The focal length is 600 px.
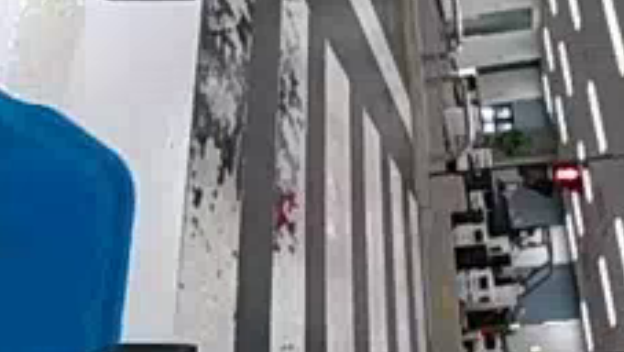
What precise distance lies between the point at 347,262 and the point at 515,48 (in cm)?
425.5

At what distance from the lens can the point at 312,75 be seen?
3.550 meters

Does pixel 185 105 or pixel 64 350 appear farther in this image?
pixel 185 105

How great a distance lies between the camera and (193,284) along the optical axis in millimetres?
2011

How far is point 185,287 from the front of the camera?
6.438 feet

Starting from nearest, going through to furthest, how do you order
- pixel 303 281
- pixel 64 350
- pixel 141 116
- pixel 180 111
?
pixel 64 350 < pixel 141 116 < pixel 180 111 < pixel 303 281

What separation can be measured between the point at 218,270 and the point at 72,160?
188.4 cm

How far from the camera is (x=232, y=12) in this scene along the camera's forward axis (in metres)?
2.582

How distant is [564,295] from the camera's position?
672.9cm

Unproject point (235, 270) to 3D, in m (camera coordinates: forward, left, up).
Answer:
(2.304, 0.275, -0.353)

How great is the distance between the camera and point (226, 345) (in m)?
2.169

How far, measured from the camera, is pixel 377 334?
165.29 inches

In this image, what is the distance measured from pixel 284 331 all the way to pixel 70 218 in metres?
2.395

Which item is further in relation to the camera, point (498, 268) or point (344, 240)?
point (498, 268)

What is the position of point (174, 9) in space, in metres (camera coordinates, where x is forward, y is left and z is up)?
(0.613, 0.132, 0.164)

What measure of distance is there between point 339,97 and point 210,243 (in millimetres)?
2145

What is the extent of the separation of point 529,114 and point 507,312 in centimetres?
241.0

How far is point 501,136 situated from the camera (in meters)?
6.817

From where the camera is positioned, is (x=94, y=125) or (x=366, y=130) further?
(x=366, y=130)

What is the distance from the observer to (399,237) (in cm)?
549.6

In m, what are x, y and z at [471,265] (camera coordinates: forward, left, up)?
(7.116, -1.953, -1.098)

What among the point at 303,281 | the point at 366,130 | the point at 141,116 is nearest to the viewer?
the point at 141,116

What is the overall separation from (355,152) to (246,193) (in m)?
1.954
